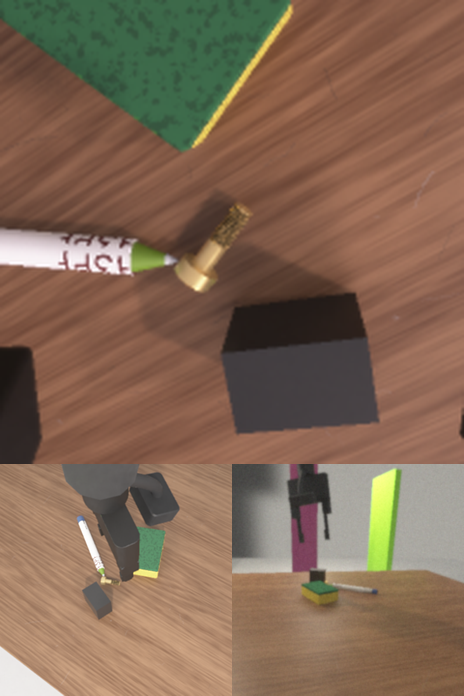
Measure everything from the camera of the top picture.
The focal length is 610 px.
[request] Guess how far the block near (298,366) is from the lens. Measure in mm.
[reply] ~191 mm.
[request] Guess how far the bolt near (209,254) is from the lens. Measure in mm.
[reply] ~219 mm.
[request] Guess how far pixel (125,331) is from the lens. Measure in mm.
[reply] ~242 mm.
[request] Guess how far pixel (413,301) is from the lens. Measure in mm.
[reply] ~227 mm.
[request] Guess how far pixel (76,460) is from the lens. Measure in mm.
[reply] ~258 mm.
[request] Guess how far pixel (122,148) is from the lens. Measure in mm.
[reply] ~225 mm.
